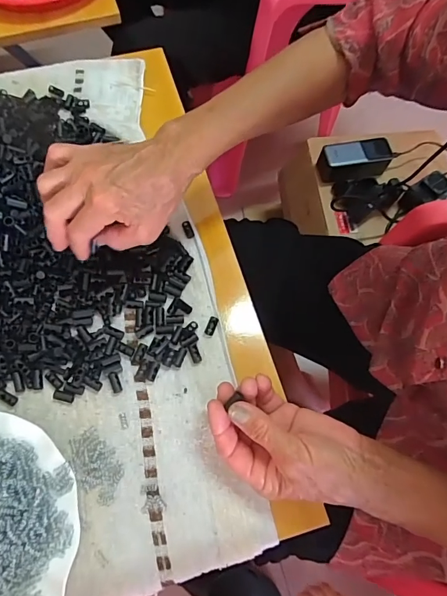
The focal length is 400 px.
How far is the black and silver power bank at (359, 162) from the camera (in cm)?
80.2
